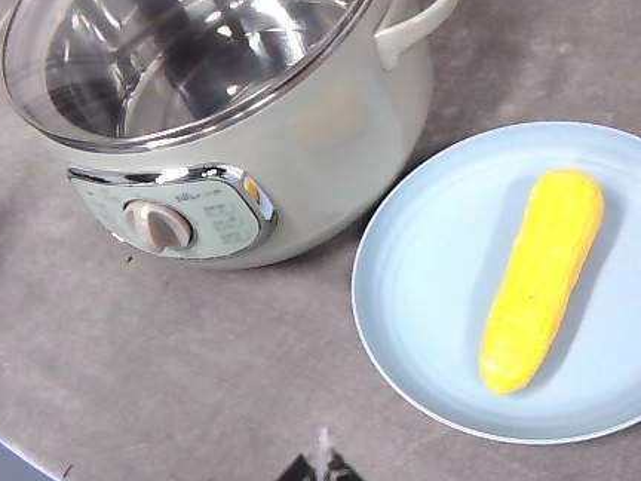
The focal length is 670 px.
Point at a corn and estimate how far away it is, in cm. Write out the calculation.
Pixel: (542, 279)
Endpoints: (501, 393), (579, 171)
Size in pixels = √((579 − 501)² + (393 − 171)²) = 235 px
Real size ≈ 12.9 cm
Distance from the camera = focal length × real size ÷ size in pixels = 670 × 12.9 ÷ 235 = 36.8 cm
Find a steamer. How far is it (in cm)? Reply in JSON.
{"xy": [278, 120], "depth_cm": 33.3}
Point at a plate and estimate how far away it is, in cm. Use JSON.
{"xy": [428, 321], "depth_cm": 39.2}
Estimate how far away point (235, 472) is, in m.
0.39
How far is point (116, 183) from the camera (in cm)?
36.2
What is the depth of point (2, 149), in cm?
59.3
